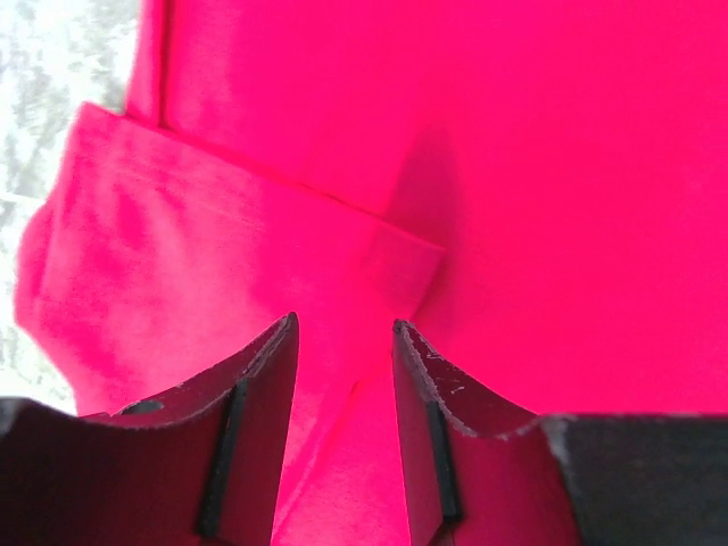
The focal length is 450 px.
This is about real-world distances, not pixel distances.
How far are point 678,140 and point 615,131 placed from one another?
2.1 centimetres

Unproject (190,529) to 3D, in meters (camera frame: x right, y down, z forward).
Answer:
(-0.026, 0.038, 0.066)

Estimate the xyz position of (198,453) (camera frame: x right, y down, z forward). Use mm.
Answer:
(-23, 24, 61)

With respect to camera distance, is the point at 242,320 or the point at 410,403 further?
the point at 242,320

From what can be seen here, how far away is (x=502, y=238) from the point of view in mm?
173

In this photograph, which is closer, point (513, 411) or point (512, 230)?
point (513, 411)

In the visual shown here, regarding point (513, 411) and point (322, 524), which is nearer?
point (513, 411)

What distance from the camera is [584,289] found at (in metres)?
0.169

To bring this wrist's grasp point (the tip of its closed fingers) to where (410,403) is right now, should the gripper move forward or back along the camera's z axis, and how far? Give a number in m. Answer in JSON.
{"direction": "back", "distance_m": 0.052}

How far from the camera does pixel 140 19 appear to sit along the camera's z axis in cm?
19.4

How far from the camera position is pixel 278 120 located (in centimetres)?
18.5

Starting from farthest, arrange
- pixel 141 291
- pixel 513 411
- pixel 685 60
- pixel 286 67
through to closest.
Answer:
pixel 141 291, pixel 286 67, pixel 685 60, pixel 513 411

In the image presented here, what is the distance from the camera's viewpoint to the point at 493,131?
6.60 inches

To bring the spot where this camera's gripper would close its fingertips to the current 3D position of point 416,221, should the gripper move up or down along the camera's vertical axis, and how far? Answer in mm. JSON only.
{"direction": "up", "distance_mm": 40}

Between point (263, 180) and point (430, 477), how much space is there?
14.9 centimetres

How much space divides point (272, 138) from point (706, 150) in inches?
6.37

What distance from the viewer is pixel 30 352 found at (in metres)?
0.239

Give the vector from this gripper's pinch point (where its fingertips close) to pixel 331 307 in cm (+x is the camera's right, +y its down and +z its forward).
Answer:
(-0.7, -0.4, 4.1)

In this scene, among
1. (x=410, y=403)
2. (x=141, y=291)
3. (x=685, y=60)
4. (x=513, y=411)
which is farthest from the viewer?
(x=141, y=291)

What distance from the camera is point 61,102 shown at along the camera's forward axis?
0.210m

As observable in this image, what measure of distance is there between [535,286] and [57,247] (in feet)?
0.658

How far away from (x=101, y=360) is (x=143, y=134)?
10.5cm

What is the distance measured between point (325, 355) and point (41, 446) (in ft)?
0.524

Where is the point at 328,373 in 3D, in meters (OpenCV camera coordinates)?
(-0.015, 0.043, 0.195)

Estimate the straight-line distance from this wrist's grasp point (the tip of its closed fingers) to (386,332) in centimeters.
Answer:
4.1

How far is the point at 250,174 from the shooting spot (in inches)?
7.47

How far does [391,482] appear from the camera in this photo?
7.70 inches
